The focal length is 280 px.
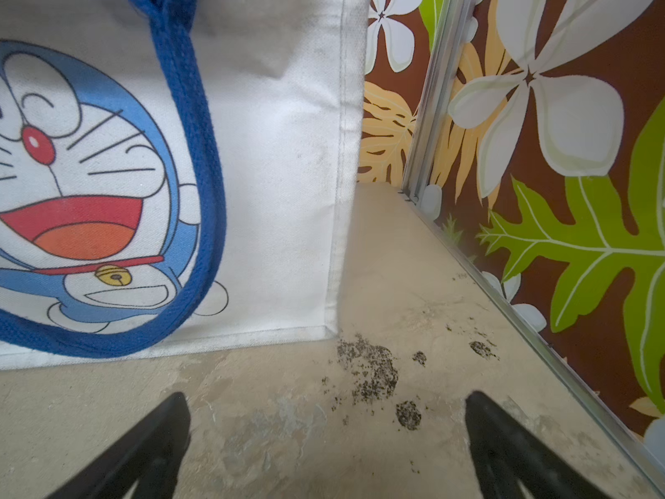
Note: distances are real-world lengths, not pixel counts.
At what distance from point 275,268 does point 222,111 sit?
3.87 inches

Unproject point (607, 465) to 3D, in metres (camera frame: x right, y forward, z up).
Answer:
(0.182, 0.190, -0.133)

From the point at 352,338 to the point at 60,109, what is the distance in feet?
0.755

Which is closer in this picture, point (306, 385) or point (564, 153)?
point (306, 385)

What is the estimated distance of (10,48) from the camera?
0.109 meters

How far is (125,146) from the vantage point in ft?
0.435

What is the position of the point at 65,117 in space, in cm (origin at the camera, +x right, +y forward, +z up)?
(-12.1, 12.3, 5.6)

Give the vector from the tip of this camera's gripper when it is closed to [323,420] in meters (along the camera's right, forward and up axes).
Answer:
(-0.005, 0.098, -0.059)

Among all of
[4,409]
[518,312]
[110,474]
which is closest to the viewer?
[110,474]

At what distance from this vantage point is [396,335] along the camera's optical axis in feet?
0.839

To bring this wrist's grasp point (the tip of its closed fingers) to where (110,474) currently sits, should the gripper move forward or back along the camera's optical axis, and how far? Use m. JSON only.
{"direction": "back", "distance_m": 0.034}

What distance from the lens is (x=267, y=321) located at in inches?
8.95

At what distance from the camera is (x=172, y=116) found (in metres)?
0.128

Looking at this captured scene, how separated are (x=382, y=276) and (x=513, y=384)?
0.475 ft

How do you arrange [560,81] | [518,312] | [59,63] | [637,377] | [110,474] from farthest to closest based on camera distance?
1. [518,312]
2. [560,81]
3. [637,377]
4. [59,63]
5. [110,474]

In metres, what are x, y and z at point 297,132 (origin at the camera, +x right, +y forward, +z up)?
(-0.017, 0.133, 0.052)

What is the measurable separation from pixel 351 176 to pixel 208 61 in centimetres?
8.2

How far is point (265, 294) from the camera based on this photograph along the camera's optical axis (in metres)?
0.207

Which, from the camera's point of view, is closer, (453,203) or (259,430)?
(259,430)

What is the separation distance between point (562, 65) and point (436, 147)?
0.722 ft

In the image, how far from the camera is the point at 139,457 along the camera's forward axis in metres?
0.070

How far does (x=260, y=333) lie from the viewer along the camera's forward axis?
0.232 metres

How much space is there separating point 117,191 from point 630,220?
1.241 ft

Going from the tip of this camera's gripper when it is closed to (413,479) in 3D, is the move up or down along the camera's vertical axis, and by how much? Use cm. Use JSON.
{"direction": "down", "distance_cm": 8.1}

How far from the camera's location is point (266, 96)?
0.123m

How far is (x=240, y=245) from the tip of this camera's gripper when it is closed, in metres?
0.109

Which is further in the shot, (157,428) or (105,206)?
(105,206)
